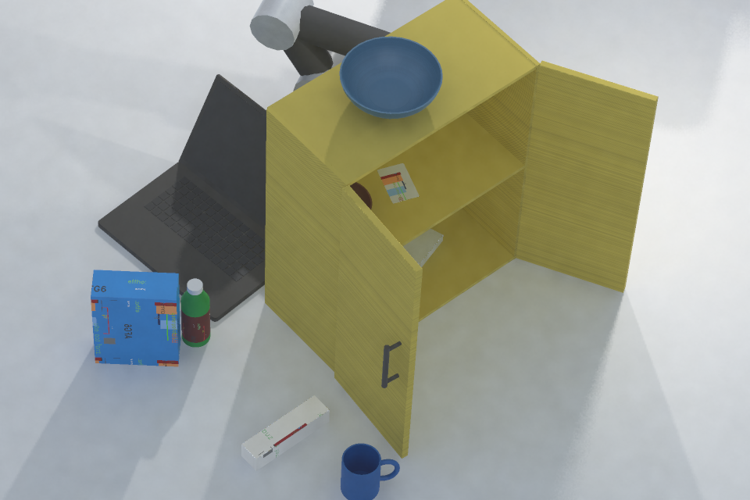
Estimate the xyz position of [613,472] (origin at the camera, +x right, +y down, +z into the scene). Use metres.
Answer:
(0.447, 0.416, 5.349)

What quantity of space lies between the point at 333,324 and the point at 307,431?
0.207 metres

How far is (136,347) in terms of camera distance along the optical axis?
5.415m

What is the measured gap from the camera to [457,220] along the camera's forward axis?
5697 millimetres

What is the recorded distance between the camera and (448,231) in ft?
18.632

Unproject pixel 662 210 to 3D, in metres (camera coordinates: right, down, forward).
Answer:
(0.579, -0.079, 5.743)

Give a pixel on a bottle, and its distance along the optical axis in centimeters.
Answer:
(195, 315), 541.1 centimeters

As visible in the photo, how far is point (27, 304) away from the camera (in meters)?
5.541

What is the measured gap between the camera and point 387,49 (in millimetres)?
5168

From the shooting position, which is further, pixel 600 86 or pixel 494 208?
pixel 494 208

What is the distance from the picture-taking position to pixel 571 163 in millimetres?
5374

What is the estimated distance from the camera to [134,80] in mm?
5906

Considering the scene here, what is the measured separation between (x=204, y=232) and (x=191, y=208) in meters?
0.066

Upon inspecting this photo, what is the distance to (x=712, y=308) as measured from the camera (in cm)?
559.4

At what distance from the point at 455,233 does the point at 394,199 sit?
0.347m

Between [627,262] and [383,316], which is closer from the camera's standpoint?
[383,316]

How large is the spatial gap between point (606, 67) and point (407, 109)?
0.968m

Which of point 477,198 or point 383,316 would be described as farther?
point 477,198
